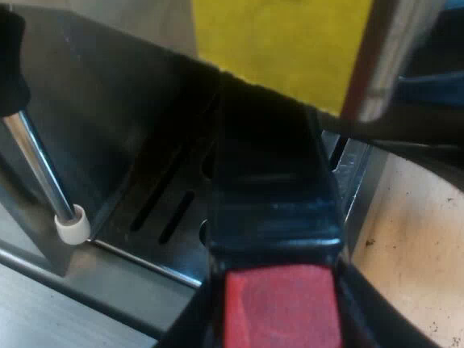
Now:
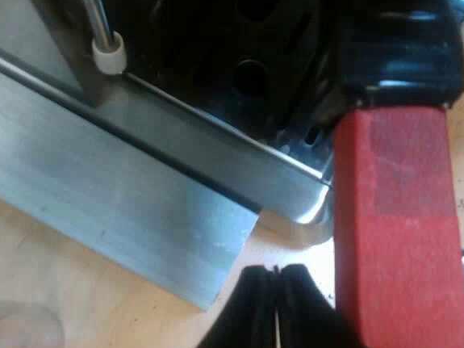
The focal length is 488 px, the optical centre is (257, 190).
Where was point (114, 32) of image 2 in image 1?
[75, 205]
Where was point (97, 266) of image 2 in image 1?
out of view
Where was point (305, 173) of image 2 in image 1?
hidden
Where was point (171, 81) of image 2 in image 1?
[138, 244]
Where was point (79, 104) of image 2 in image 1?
[48, 275]
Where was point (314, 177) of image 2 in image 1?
hidden
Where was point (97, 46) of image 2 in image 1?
[58, 220]
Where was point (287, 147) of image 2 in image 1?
hidden
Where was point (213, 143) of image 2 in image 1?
[181, 301]
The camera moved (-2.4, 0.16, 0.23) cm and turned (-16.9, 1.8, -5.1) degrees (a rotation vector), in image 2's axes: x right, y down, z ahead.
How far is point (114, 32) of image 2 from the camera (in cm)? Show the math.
Same point in image 1: (75, 205)
Lens distortion: small
Corrected for the turn = (75, 205) rotated by (16.9, -1.8, 5.1) degrees = (55, 39)
Parallax in x = 55 - 114 = -59 px
Pixels from centre = 55 - 257 = -202 px
Depth = (focal length × move right - pixels from centre × move ahead) / parallax = (488 × (-2.4) - (-202) × 0.23) / (-59) = (-1171.2 - (-46.46)) / (-59) = -1124.74 / (-59) = 19.1 cm
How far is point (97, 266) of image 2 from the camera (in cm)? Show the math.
Same point in image 1: out of view, so can't triangulate
Depth by eye ≈ 26.8 cm
